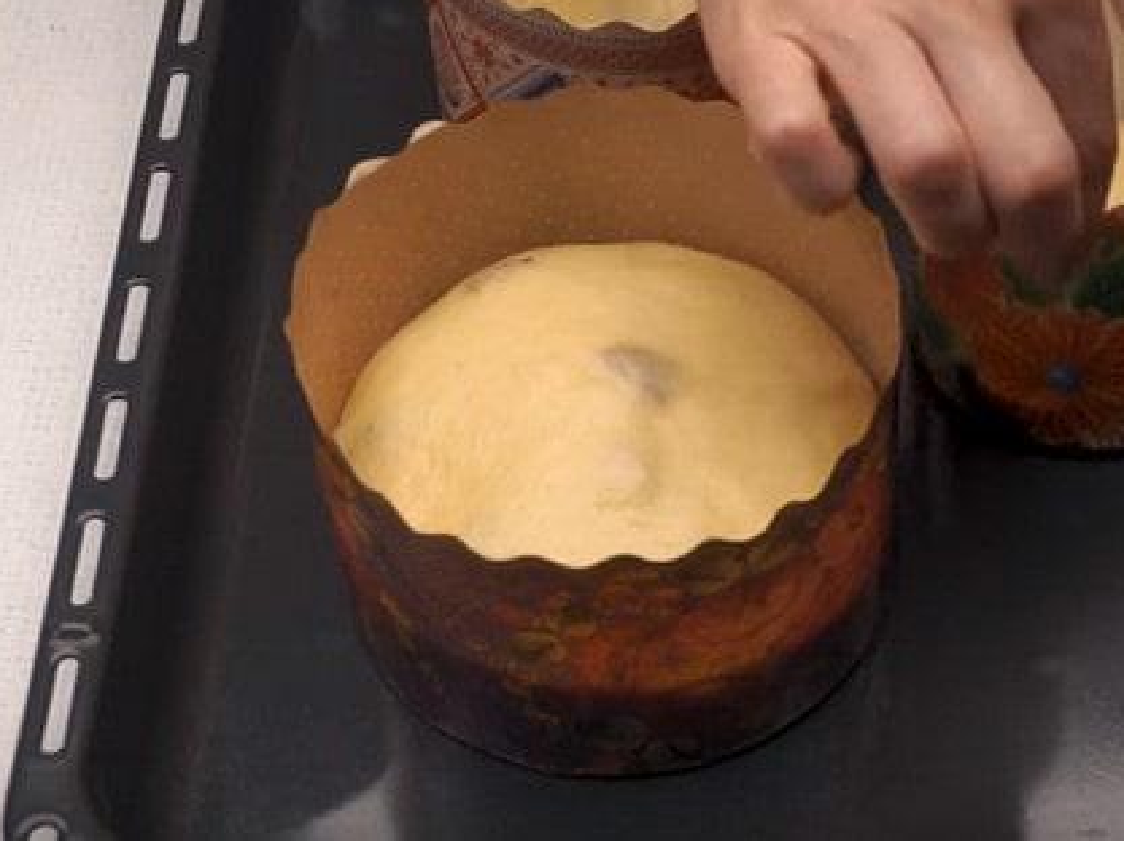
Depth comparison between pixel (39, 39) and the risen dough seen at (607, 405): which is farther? pixel (39, 39)
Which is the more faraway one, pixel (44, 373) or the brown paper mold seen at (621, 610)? pixel (44, 373)
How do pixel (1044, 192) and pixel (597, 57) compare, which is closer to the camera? pixel (1044, 192)
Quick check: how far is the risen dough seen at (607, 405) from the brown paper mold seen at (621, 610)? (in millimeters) 61 mm
